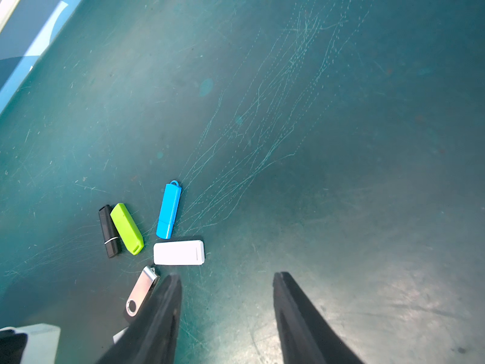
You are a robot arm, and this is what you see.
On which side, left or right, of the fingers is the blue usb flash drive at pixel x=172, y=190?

left

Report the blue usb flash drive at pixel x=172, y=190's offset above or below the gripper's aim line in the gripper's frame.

Down 0.021 meters

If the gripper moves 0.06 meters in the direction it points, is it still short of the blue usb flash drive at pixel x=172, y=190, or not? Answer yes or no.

Yes

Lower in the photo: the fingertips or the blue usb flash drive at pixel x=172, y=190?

The fingertips

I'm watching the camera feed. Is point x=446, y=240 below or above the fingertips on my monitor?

Above

